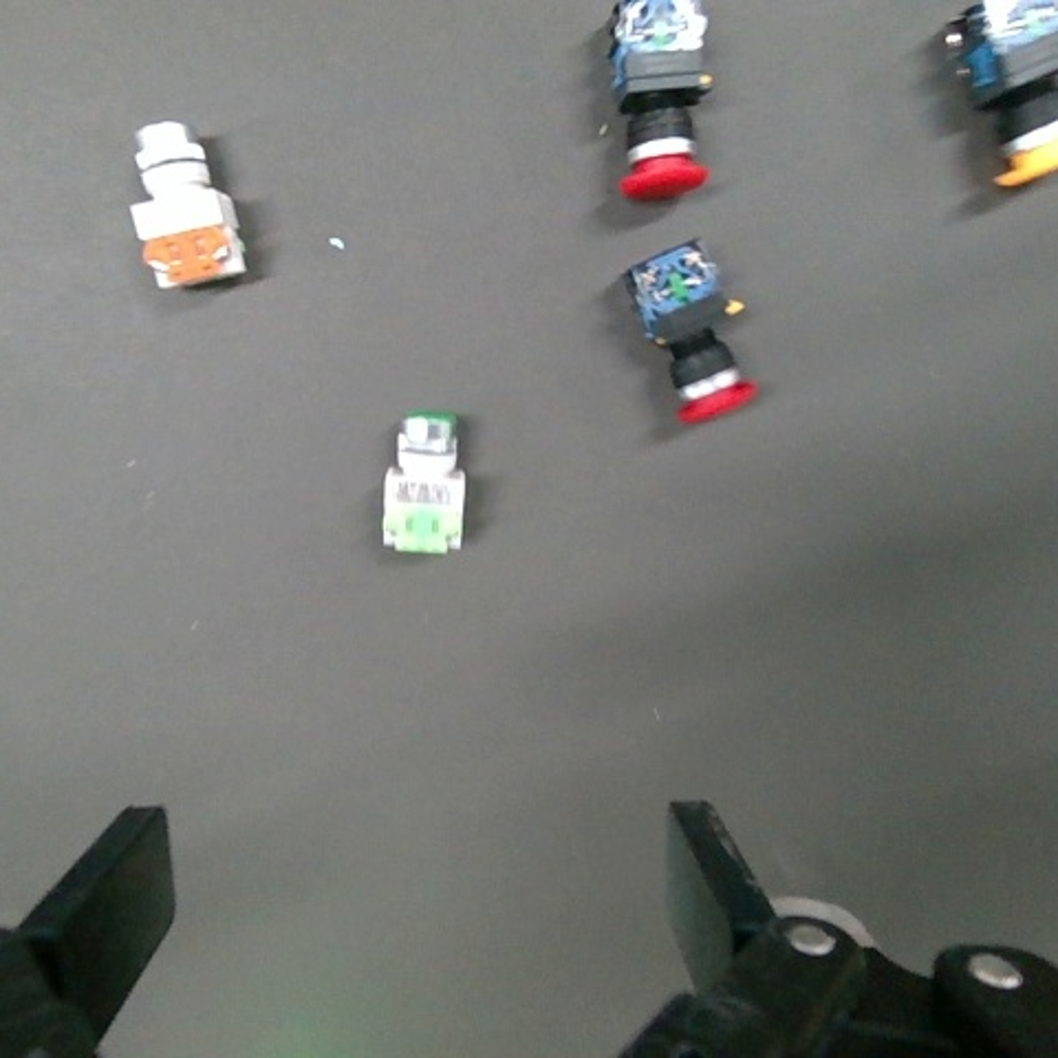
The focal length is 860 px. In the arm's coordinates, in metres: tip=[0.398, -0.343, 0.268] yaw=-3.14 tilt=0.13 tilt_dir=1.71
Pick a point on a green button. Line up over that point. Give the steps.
Green button: pixel (424, 490)
Going straight down, the gripper lands at: (445, 545)
Offset right in the image ≈ -0.009 m
Offset up in the image ≈ 0.033 m
Image right, in the arm's axes = (cos(yaw), sin(yaw)) = (cos(-3.14), sin(-3.14)) = (-1.000, -0.002)
Image up, in the arm's axes = (-sin(yaw), cos(yaw)) = (0.002, -1.000)
Move = offset right * image right + offset up * image up = -0.009 * (-1.000, -0.002) + 0.033 * (0.002, -1.000) = (0.009, -0.033) m
Goal = tip + move = (0.398, -0.343) + (0.009, -0.033) = (0.407, -0.376) m
Distance to move = sqrt(0.009^2 + (-0.033)^2) = 0.034 m
Lined up before moving (within 0.02 m)? 0.034 >= 0.02, so no
